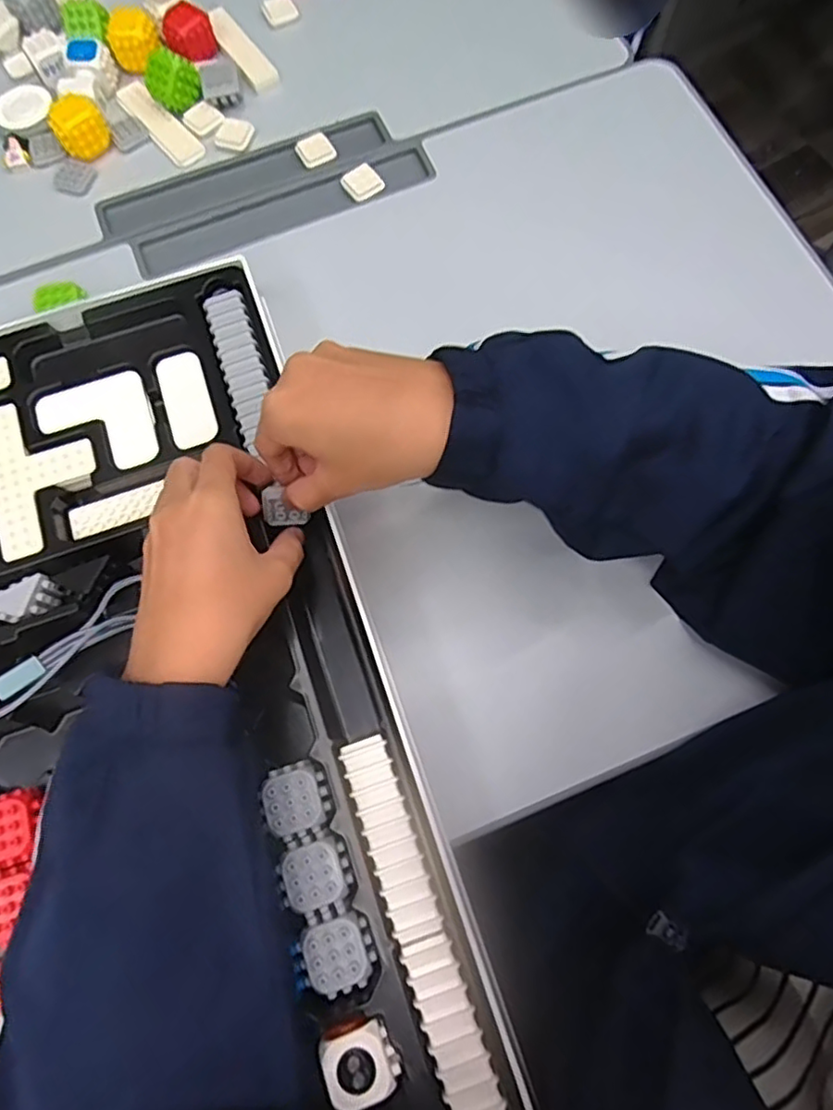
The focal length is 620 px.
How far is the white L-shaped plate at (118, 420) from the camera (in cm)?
39.1
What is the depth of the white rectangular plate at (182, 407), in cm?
39.5
